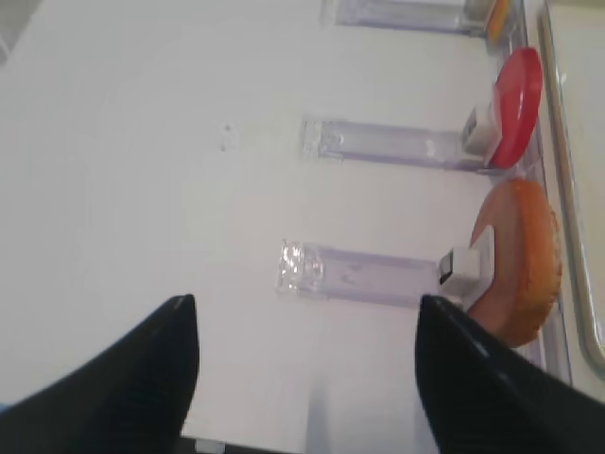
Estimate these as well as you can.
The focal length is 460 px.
Quick sanity check: is the tomato slice at [519, 108] closer than 52 centimeters to the end effector tips?
A) No B) Yes
=> B
